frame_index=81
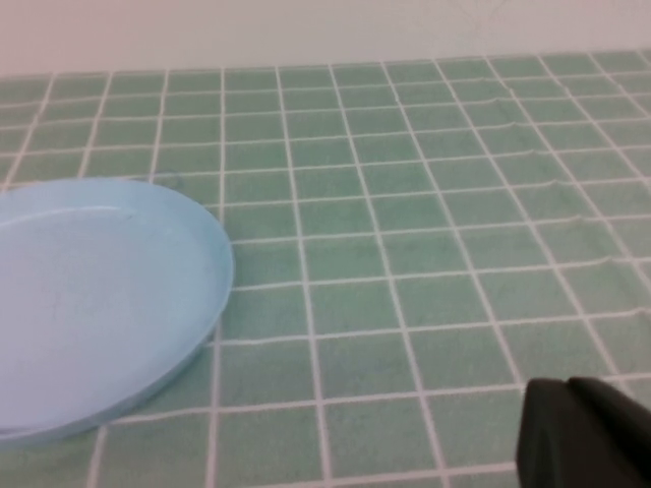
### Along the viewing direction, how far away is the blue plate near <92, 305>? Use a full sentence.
The distance between the lens and the blue plate near <92, 305> is 0.332 metres.

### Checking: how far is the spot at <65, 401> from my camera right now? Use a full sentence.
From where the picture was taken, the spot at <65, 401> is about 0.286 metres away.

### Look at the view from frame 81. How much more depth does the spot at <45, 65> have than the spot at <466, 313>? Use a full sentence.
The front-to-back separation from the spot at <466, 313> back to the spot at <45, 65> is 0.219 metres.

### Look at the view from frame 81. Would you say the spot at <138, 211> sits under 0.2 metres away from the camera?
No

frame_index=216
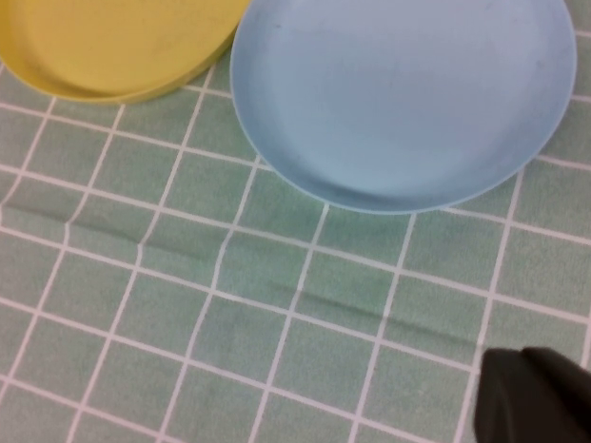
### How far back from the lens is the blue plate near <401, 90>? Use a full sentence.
The z-distance from the camera to the blue plate near <401, 90> is 0.342 metres.

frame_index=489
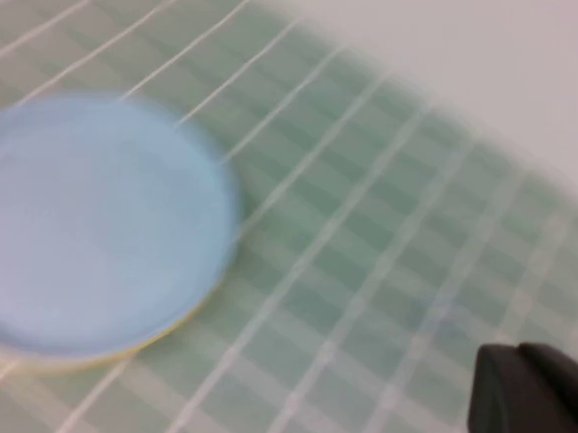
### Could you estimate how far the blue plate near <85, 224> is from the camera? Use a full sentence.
Along the camera's viewing axis, the blue plate near <85, 224> is 0.403 metres out.

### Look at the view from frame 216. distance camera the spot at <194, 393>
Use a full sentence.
The z-distance from the camera to the spot at <194, 393> is 0.310 metres.

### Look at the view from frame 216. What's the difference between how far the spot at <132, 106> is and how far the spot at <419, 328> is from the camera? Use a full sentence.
Along the viewing axis, the spot at <132, 106> lies beyond the spot at <419, 328> by 0.062 metres.

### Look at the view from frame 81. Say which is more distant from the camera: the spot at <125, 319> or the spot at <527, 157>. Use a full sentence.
Of the spot at <125, 319> and the spot at <527, 157>, the one sitting further away is the spot at <527, 157>.

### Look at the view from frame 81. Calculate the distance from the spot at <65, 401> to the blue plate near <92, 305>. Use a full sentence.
The segment joining the spot at <65, 401> and the blue plate near <92, 305> has a length of 0.061 metres.

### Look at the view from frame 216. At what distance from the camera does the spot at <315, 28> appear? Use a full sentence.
The depth of the spot at <315, 28> is 0.362 metres.

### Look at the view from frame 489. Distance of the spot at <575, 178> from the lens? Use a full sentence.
The spot at <575, 178> has a depth from the camera of 0.524 metres.

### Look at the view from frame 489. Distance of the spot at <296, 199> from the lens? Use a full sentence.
The camera depth at the spot at <296, 199> is 0.466 metres.

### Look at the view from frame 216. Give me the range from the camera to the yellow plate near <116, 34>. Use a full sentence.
The distance between the lens and the yellow plate near <116, 34> is 0.379 metres.

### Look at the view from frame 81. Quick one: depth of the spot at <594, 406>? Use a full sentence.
The photo places the spot at <594, 406> at a depth of 0.099 metres.

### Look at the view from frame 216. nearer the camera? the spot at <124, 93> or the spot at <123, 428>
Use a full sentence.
Between the spot at <124, 93> and the spot at <123, 428>, the lens is nearest to the spot at <123, 428>.

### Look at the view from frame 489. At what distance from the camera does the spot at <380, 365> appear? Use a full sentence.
The spot at <380, 365> lies at roughly 0.396 metres from the camera.

